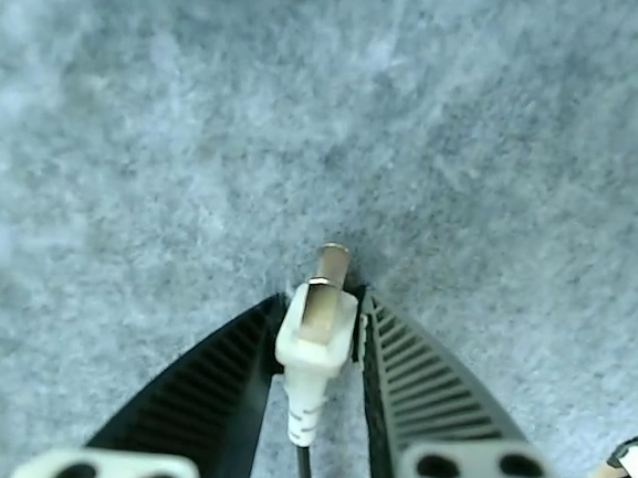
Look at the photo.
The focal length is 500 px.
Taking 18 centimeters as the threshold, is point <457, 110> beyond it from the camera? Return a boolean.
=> False
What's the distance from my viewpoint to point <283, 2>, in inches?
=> 3.0 inches
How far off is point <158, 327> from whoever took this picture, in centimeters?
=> 11.2 centimeters
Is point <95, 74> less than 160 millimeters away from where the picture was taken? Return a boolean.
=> True
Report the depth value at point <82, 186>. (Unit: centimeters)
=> 8.7 centimeters
